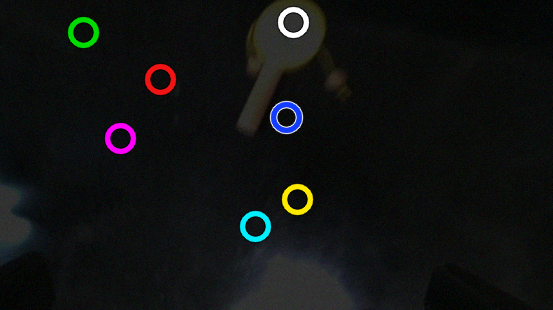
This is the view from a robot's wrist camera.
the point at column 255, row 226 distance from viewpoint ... 0.29 m
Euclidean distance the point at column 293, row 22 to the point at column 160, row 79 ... 0.12 m
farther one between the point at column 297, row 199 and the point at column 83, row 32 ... the point at column 83, row 32
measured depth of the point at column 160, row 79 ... 0.32 m
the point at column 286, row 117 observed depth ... 0.30 m
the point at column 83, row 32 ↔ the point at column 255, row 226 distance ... 0.23 m
